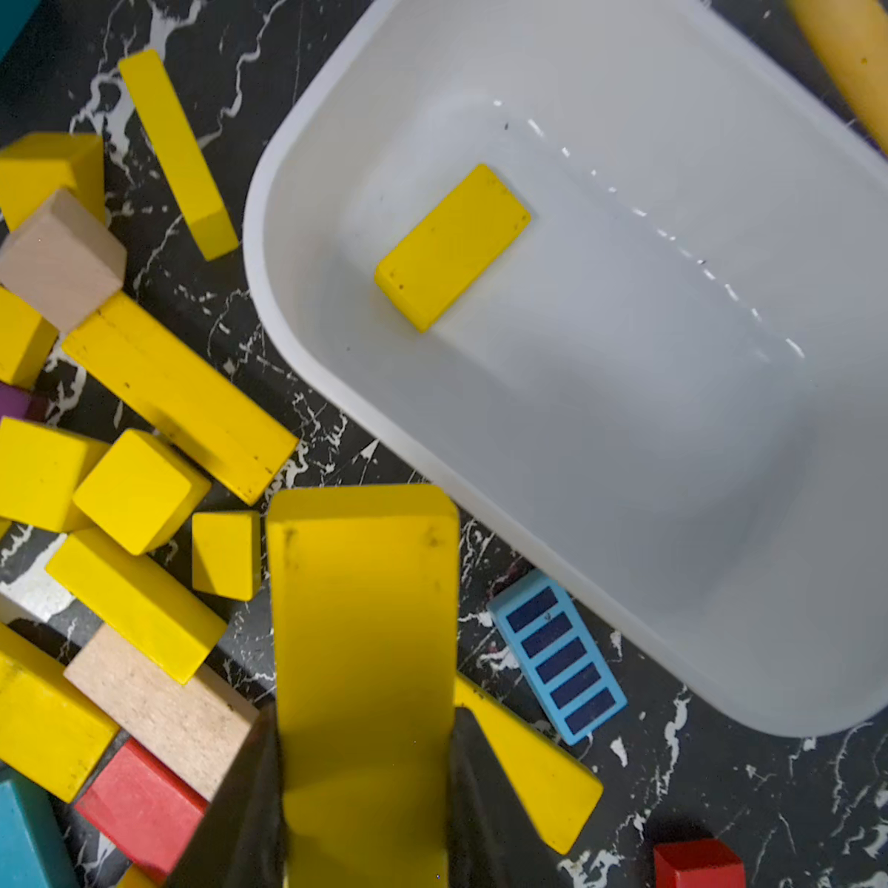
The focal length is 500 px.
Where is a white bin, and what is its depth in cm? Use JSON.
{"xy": [681, 383], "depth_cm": 21.5}
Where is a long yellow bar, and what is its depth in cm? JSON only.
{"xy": [363, 601], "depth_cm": 7.1}
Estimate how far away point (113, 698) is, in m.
0.179
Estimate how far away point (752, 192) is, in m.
0.185
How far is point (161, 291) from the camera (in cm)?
20.1
